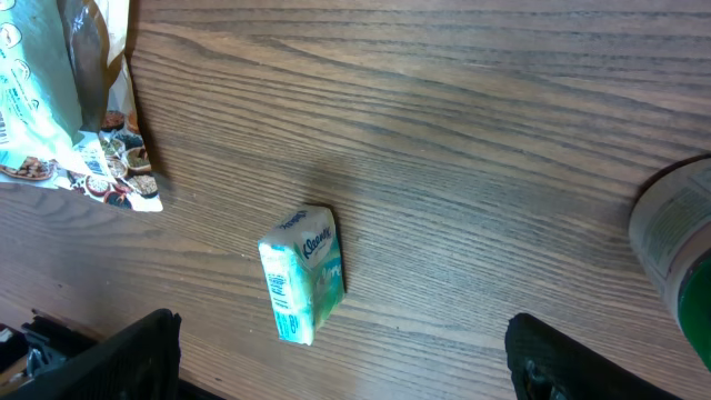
Measured at the fingertips, my distance to the tissue packet seen at (300, 250) is 11.1 centimetres.
The lateral correction needed for the green lid seen at (694, 296) is to the right.
Counting only the direction the gripper points, the green lid seen at (694, 296) is ahead of the jaw tips by 2.5 centimetres.
